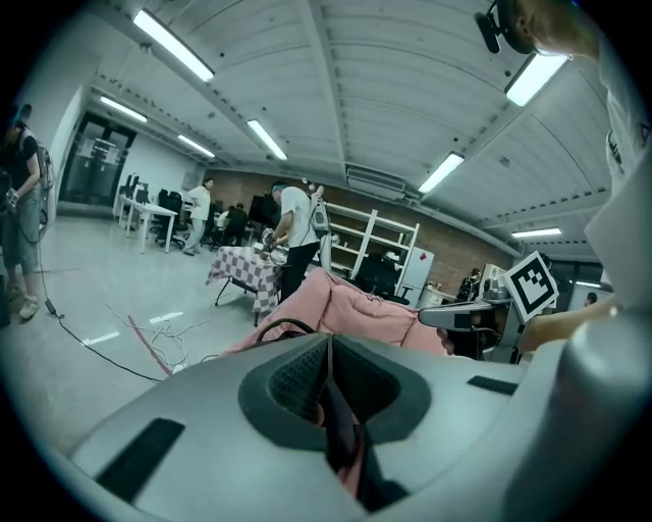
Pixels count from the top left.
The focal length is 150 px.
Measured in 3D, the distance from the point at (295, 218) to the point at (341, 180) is 310 centimetres.
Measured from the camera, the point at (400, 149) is 215 centimetres away.
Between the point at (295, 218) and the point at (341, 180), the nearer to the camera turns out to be the point at (295, 218).
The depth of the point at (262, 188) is 412 centimetres.
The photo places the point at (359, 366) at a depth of 8 centimetres.
